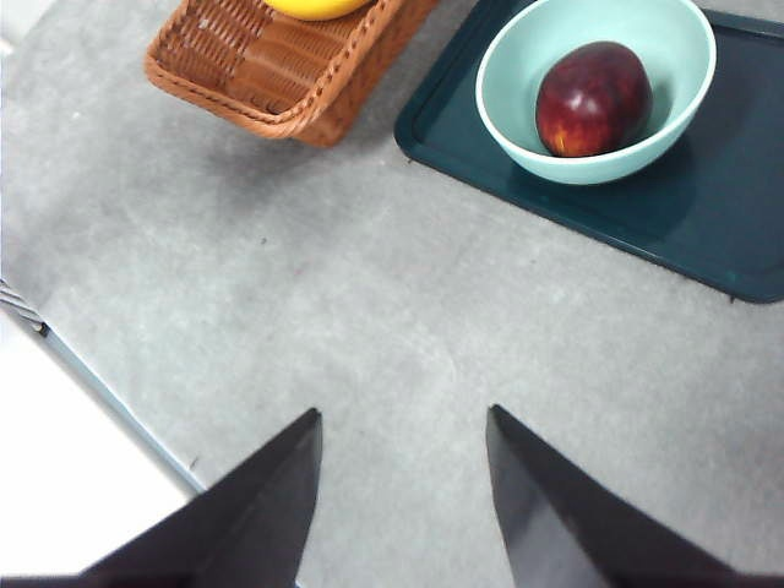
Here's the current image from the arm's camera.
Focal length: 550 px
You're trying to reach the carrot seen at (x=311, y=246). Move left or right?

I don't see a carrot.

Find a dark maroon plum. Give the pixel, then the depth in cm.

(x=593, y=97), 28.7 cm

Point to the tray, then give the depth in cm.

(x=723, y=219), 29.5 cm

Find a teal bowl. Give the pixel, then the depth in cm.

(x=588, y=159), 27.3 cm

